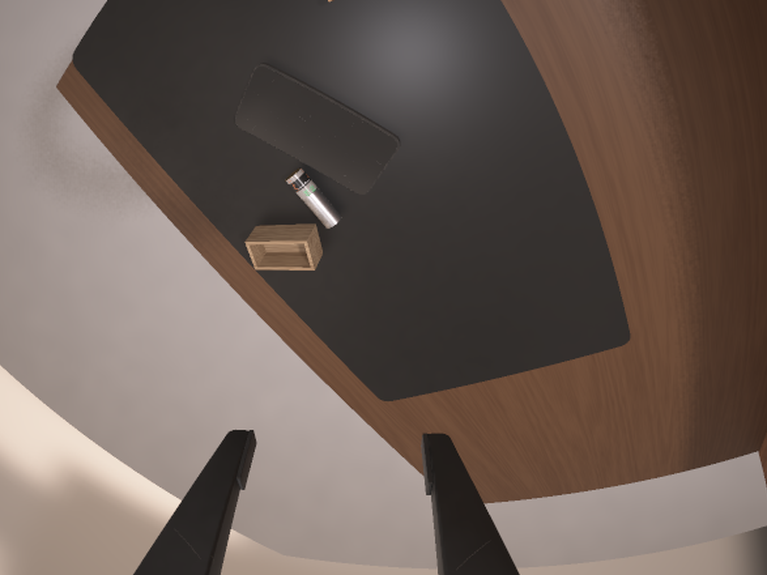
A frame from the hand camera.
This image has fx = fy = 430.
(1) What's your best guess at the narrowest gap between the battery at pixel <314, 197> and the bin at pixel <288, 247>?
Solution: 1.7 centimeters
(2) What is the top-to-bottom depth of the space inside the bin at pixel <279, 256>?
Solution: 2.9 centimeters
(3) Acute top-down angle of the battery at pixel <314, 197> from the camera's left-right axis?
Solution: 55 deg
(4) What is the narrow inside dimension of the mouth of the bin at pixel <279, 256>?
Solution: 3.3 centimeters
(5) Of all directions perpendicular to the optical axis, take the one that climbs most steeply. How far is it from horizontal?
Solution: 43 deg
